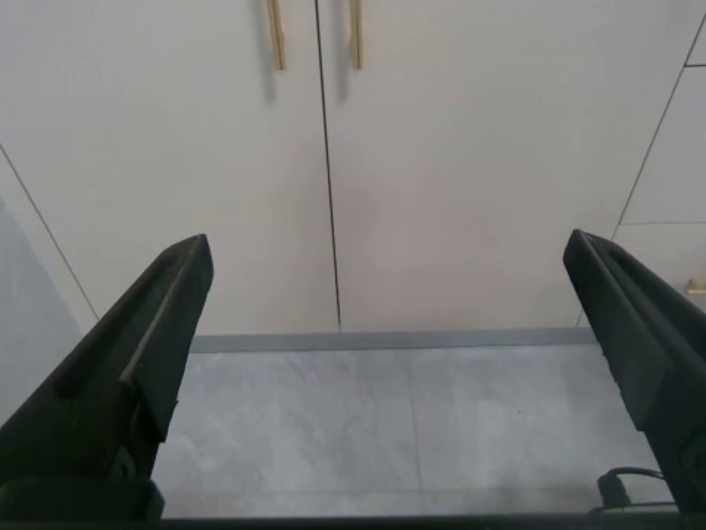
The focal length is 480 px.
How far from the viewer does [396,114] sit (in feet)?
1.878

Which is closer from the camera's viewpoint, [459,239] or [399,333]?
[459,239]

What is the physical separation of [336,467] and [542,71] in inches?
25.88

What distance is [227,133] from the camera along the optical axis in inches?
22.93

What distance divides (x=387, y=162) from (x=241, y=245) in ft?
0.812

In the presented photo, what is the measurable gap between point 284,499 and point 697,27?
832mm

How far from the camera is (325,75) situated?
538 mm

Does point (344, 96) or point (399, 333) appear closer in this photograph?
point (344, 96)

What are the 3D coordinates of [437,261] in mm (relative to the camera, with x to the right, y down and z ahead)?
(132, -6, 738)

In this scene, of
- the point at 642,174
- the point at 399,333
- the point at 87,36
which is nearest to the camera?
the point at 87,36

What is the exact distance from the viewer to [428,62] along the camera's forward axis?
531 mm

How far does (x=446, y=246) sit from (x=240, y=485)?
0.506 m

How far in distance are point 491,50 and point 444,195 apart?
19.4cm

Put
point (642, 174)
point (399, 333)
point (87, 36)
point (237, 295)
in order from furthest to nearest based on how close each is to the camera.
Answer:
point (399, 333) > point (237, 295) > point (642, 174) > point (87, 36)

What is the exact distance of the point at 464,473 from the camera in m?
0.773

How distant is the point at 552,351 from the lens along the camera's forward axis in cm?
94.1

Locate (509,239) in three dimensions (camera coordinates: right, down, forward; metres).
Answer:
(0.236, -0.038, 0.711)

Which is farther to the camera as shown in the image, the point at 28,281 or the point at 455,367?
the point at 455,367

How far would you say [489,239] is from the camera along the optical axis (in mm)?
710

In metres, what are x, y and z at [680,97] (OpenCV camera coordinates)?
(0.396, -0.202, 0.566)

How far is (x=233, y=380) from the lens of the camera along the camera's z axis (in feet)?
2.993

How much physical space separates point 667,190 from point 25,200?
0.878 meters

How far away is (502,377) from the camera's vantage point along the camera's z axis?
904mm
